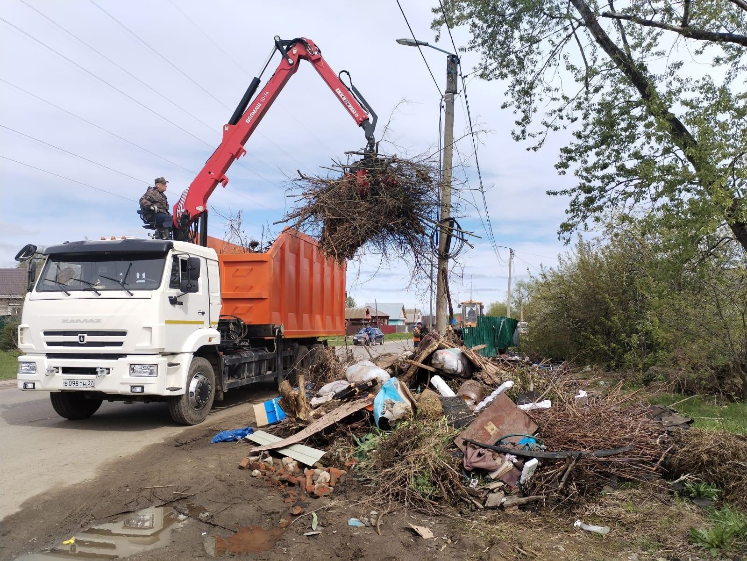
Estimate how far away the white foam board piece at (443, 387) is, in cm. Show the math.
Opposite edges: (432, 376), (450, 396)
Physical span ≈ 36.9 cm
Span in the image = √((450 - 432)² + (396 - 376)²) = 27 px
Focal length ≈ 520 px
Distance from the camera = focal length × physical span / span in the image = 520 × 36.9 / 27 = 710.7 cm
